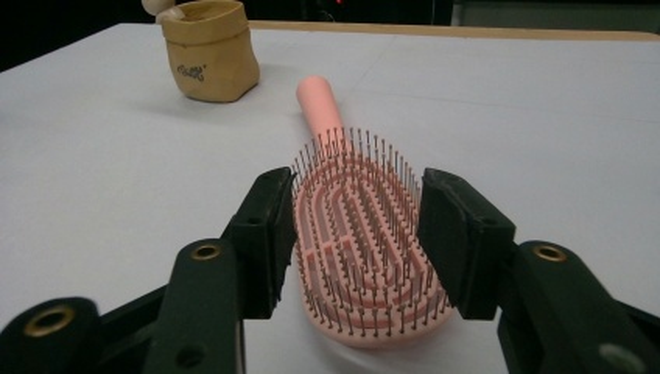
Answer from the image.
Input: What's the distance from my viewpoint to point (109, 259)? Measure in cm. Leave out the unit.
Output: 19.6
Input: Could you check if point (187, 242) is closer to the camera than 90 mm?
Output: no
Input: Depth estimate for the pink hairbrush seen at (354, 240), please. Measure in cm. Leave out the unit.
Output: 16.9
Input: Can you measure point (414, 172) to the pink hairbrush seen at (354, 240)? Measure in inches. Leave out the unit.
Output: 3.1
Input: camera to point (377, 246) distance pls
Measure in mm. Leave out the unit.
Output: 165
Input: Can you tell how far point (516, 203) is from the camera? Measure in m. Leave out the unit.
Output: 0.192
